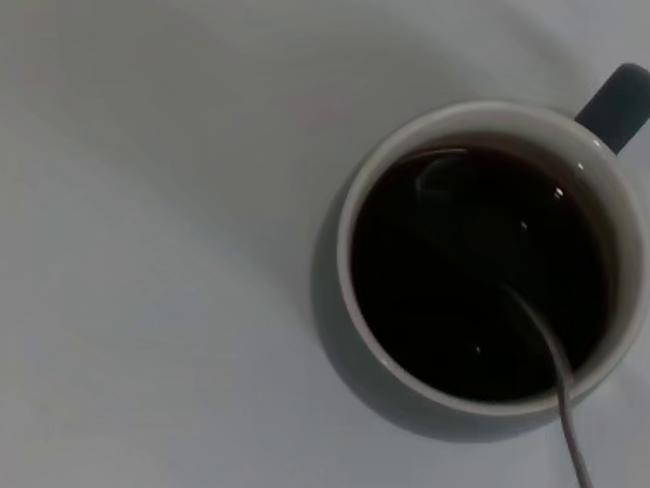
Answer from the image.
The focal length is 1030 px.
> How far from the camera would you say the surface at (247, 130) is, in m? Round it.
approximately 0.35 m
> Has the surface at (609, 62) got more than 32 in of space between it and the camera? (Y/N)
N
